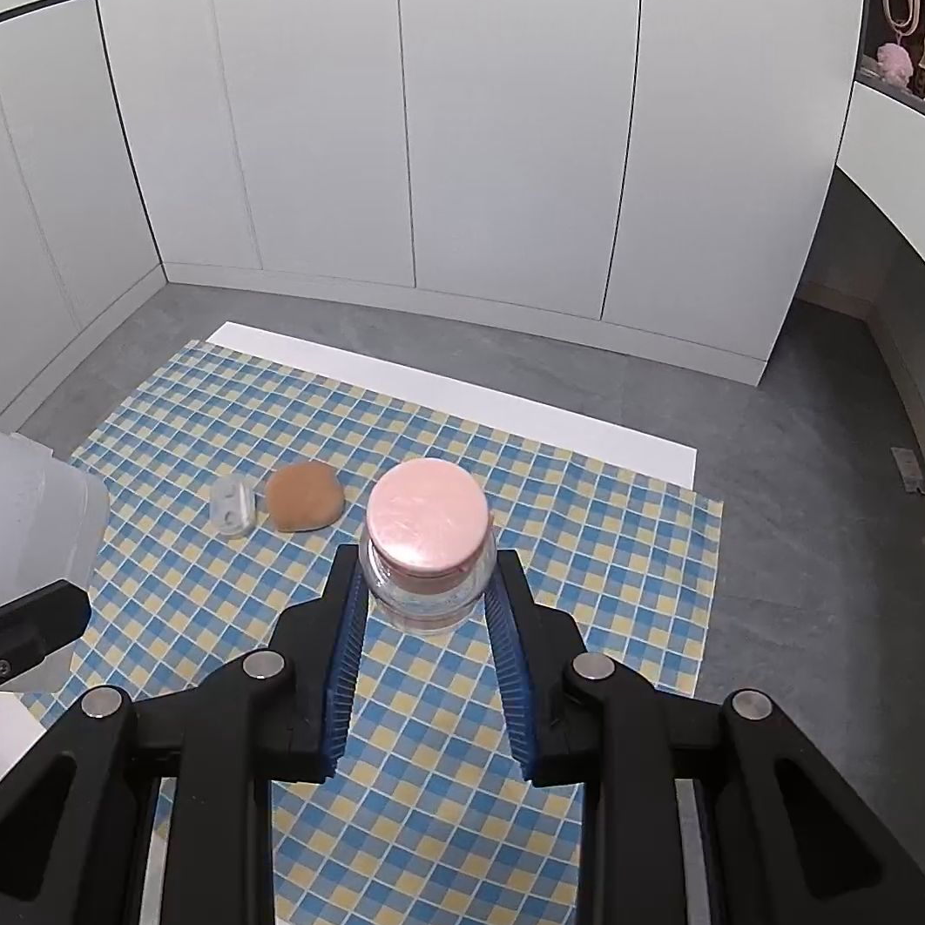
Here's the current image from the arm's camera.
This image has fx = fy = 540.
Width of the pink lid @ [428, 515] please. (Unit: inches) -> 0.8 in
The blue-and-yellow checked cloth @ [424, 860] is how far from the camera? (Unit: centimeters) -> 24.0 cm
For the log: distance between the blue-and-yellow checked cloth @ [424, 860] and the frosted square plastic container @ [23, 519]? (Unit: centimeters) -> 28.4 cm
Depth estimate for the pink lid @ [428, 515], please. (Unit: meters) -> 0.092 m
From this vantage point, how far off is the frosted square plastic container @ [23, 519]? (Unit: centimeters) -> 12.3 cm
